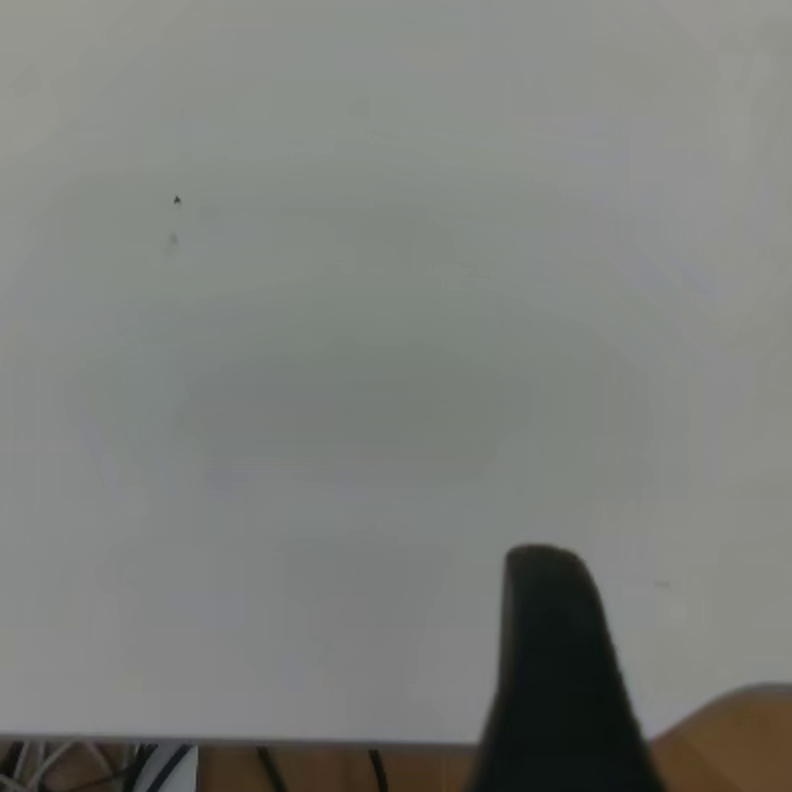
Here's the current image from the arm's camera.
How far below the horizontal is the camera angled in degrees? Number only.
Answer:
66
